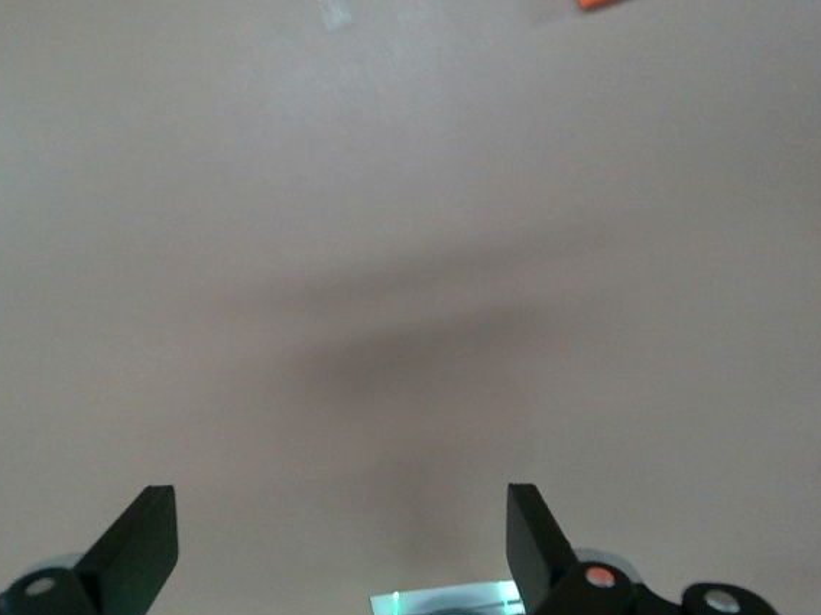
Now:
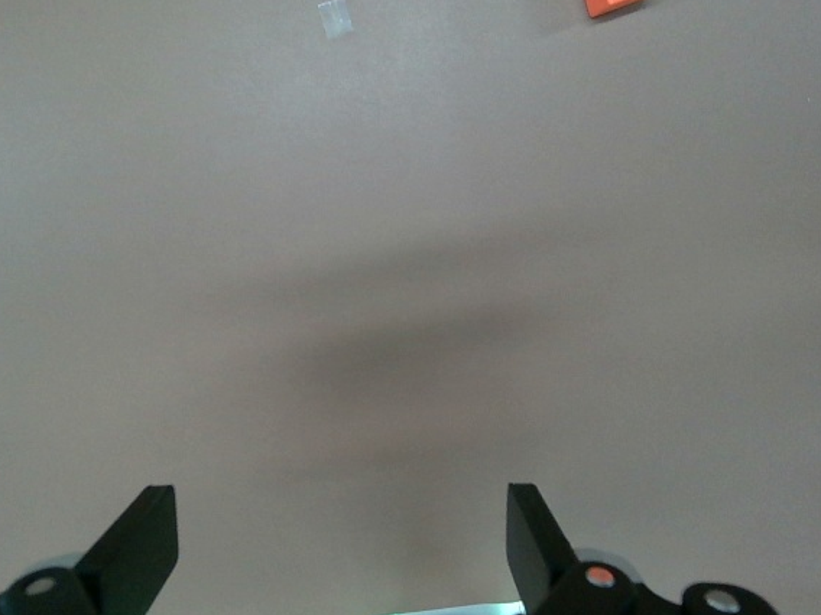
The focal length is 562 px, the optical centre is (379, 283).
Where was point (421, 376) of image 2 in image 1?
[420, 359]
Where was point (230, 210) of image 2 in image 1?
[234, 198]
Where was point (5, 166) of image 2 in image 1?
[16, 157]
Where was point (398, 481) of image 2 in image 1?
[398, 463]
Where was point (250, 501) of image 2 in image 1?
[254, 483]
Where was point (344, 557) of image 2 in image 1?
[346, 538]
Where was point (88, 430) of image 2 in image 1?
[97, 415]
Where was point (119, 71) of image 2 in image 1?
[126, 64]
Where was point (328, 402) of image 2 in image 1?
[330, 385]
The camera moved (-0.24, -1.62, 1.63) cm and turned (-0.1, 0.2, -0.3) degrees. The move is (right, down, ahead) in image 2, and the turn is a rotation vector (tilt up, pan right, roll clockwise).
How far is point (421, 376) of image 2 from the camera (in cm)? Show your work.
In image 1: (420, 359)
Lens distortion: small
With the camera's turn undone = (420, 359) rotated by (0.1, -0.2, 0.3) degrees = (418, 358)
Disparity in y = 358 − 376 = -18 px
Pixels from centre = 358 − 283 = 75 px
Depth = (focal length × move down − pixels from centre × move ahead) / disparity = (562 × (-1.62) − 75 × 1.63) / (-18) = (-910.44 − 122.25) / (-18) = -1032.69 / (-18) = 57.4 cm
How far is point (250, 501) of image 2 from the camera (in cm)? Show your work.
In image 1: (254, 483)
Lens distortion: small
With the camera's turn undone = (254, 483) rotated by (0.1, -0.2, 0.3) degrees = (251, 481)
Disparity in y = 481 − 501 = -20 px
Pixels from centre = 481 − 283 = 198 px
Depth = (focal length × move down − pixels from centre × move ahead) / disparity = (562 × (-1.62) − 198 × 1.63) / (-20) = (-910.44 − 322.74) / (-20) = -1233.18 / (-20) = 61.7 cm
